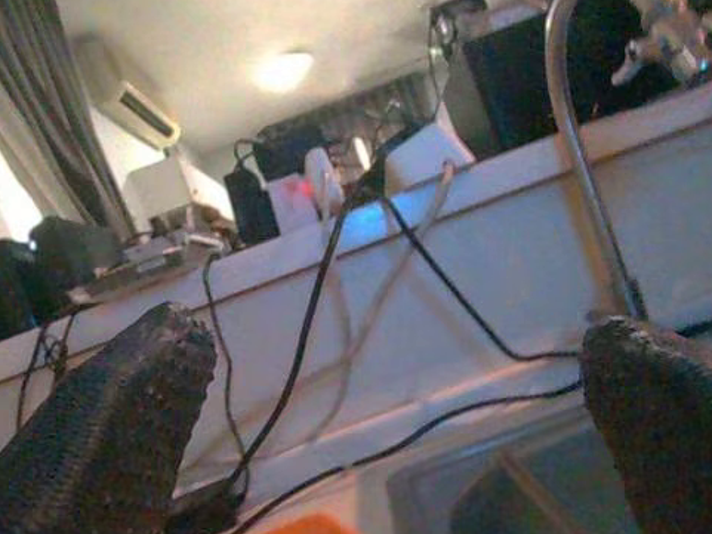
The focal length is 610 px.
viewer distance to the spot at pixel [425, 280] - 58.5 cm.
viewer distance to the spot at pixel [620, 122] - 57.9 cm.
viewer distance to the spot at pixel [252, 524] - 53.5 cm.
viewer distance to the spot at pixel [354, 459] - 58.8 cm.
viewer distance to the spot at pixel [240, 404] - 58.1 cm.
